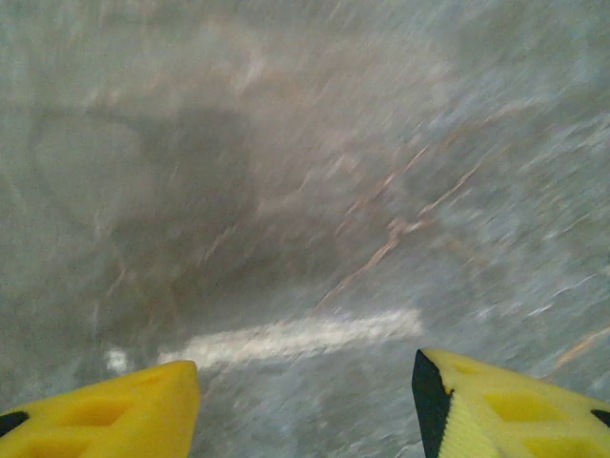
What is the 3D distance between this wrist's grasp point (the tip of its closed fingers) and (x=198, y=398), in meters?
0.03

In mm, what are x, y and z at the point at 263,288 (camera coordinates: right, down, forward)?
(-12, 19, 119)

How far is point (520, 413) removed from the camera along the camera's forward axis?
0.232 feet

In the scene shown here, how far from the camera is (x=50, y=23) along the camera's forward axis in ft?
0.30

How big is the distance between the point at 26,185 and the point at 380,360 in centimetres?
12.3

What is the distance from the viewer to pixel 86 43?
9.3 centimetres

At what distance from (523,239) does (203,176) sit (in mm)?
119

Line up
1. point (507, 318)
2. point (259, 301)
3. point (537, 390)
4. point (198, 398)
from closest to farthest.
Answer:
1. point (537, 390)
2. point (198, 398)
3. point (259, 301)
4. point (507, 318)

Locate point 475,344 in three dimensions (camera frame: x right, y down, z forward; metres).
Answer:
(0.068, 0.045, 0.146)

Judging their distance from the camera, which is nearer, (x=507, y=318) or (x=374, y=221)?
(x=374, y=221)

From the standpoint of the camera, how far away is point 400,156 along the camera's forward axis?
0.12 meters

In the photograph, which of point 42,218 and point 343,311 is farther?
point 343,311

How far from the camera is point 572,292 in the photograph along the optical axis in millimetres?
153

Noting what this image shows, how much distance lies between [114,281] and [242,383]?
2.06 inches

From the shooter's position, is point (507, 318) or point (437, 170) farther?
point (507, 318)

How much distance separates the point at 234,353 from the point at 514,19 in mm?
141

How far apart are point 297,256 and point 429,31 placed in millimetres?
81

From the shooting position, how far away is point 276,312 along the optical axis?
0.399 feet

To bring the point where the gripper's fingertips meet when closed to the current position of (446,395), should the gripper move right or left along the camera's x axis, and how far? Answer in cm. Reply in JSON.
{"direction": "right", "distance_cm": 2.7}

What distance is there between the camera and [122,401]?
7.1cm

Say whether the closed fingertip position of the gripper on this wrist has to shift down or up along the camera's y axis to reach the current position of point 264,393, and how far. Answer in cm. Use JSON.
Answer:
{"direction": "down", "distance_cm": 2.1}

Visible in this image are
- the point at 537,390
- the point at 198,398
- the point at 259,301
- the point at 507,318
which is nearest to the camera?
the point at 537,390

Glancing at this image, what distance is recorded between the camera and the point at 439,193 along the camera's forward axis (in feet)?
0.42

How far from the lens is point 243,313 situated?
11.9cm

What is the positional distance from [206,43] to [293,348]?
0.316ft

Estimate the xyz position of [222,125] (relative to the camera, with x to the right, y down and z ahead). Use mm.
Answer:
(-22, -29, 105)

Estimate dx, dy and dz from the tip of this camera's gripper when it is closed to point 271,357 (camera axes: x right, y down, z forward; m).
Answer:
(-0.011, 0.008, 0.031)
